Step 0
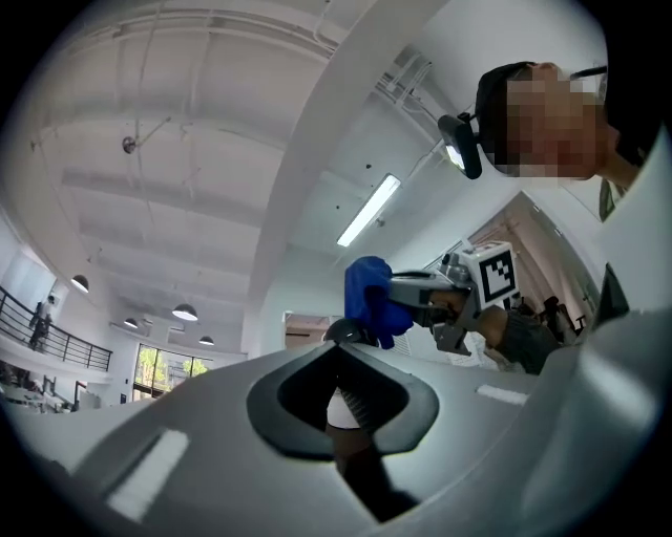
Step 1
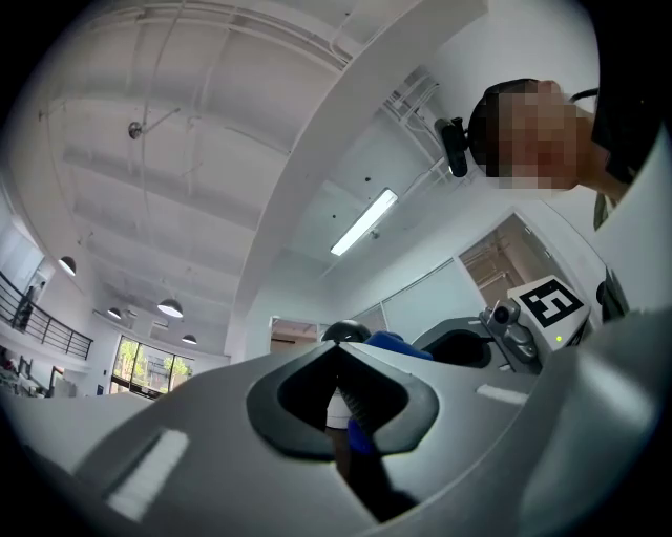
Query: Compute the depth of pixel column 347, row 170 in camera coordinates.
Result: It's roughly 7.1 feet from the lens.
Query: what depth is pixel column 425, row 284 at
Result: 6.8 feet, roughly.
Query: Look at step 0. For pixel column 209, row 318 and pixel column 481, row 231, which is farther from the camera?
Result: Pixel column 209, row 318 sits farther back.
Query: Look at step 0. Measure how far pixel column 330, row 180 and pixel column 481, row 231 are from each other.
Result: It comes to 7.2 feet.
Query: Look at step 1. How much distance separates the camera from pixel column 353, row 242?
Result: 7.4 feet or so.
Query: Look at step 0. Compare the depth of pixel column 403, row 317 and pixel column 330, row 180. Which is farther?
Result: Pixel column 330, row 180.
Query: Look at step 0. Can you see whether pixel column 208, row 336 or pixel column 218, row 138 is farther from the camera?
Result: Pixel column 208, row 336 is further.
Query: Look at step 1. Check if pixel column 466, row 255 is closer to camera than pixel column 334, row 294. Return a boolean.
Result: true
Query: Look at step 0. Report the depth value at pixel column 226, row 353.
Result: 16.5 feet.
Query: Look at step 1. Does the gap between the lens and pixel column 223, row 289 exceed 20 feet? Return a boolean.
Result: false
